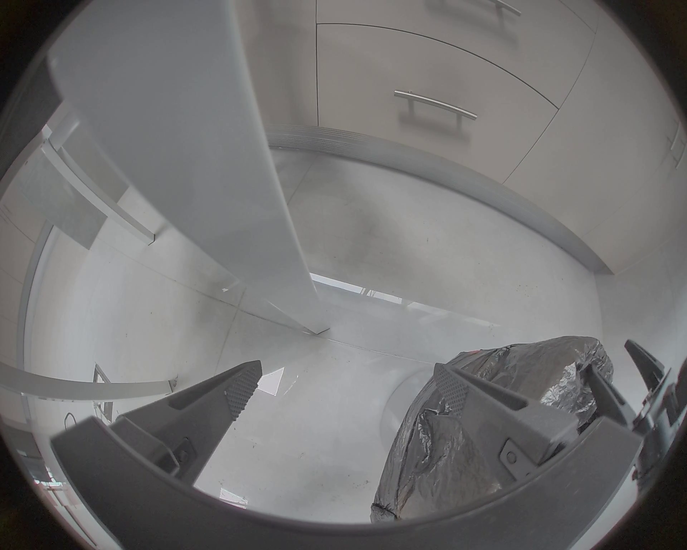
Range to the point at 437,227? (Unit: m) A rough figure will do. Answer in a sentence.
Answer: Along the camera's viewing axis, the point at 437,227 is 0.40 meters out.
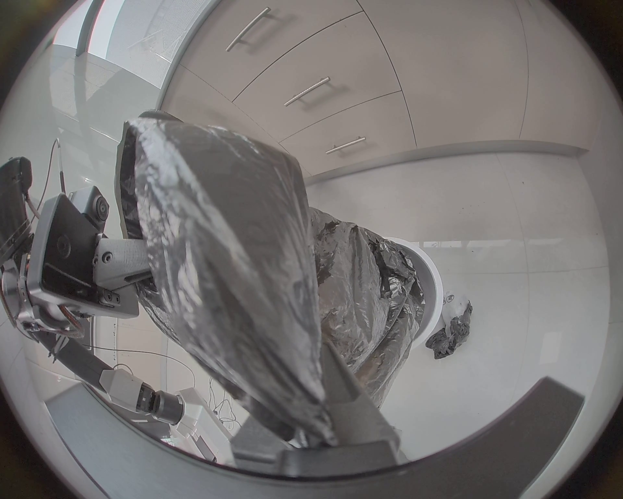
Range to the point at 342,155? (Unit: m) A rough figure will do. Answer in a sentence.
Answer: Along the camera's viewing axis, the point at 342,155 is 0.59 meters out.
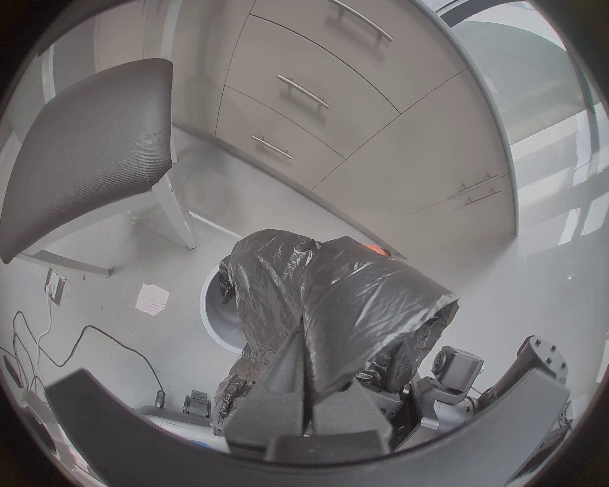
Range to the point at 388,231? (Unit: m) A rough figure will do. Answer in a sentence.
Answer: Along the camera's viewing axis, the point at 388,231 is 0.78 meters out.
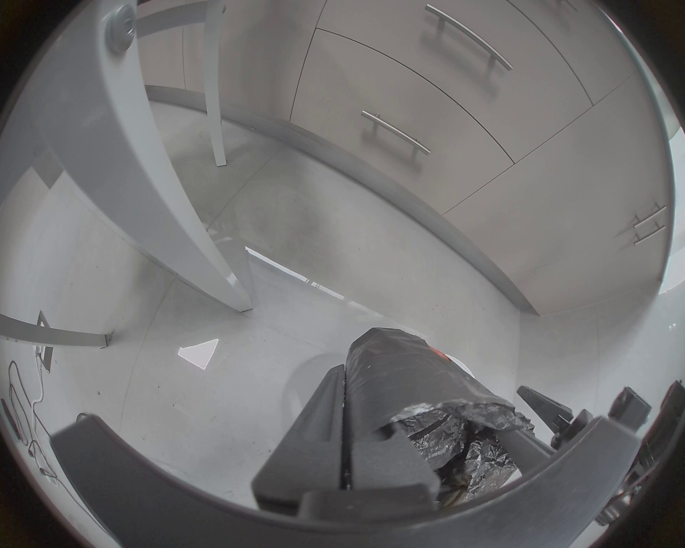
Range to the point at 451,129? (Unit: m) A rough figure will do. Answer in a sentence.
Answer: Along the camera's viewing axis, the point at 451,129 is 0.26 meters out.
